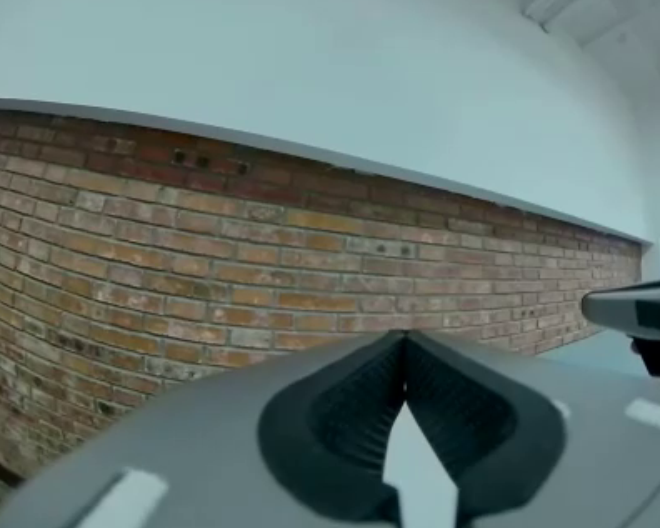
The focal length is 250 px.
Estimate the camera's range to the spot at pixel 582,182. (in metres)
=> 0.777 m
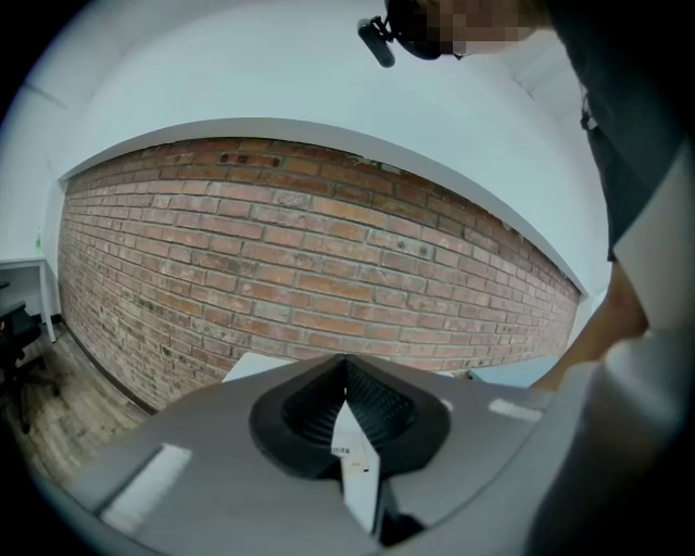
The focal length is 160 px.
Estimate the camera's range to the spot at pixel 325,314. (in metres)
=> 0.492 m
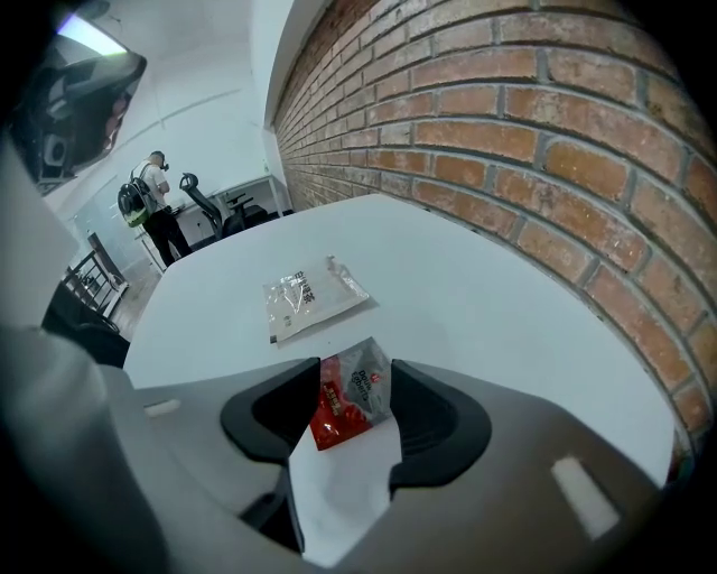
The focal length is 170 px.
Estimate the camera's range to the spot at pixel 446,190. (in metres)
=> 0.272 m
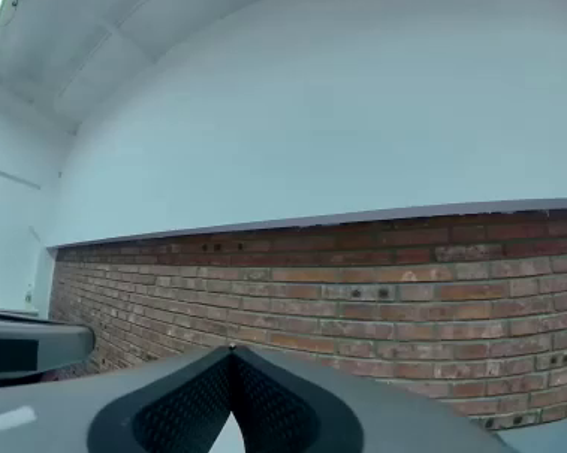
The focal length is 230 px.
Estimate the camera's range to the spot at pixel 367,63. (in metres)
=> 0.762 m
